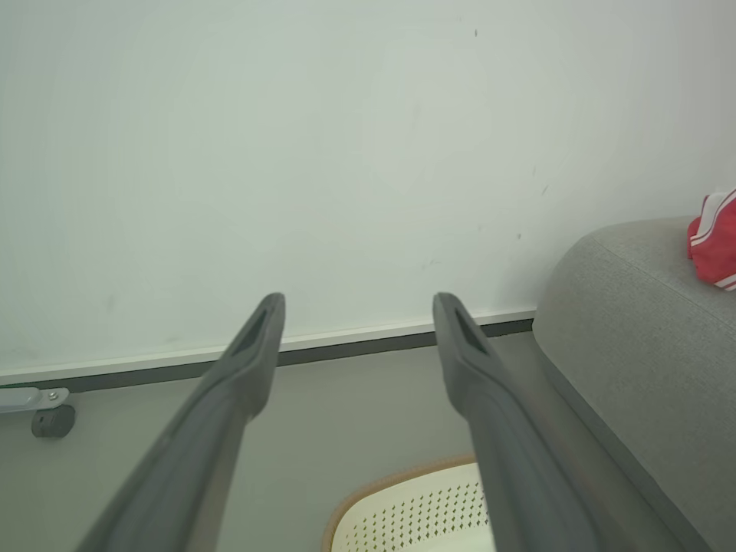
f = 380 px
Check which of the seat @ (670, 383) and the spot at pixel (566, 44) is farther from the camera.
the spot at pixel (566, 44)
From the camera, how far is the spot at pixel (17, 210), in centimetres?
51.3 centimetres
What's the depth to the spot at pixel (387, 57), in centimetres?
53.8 centimetres
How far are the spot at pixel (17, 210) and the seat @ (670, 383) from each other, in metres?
0.924 metres
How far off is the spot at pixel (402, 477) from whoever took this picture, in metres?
0.428 metres
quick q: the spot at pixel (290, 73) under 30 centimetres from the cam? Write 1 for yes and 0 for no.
0
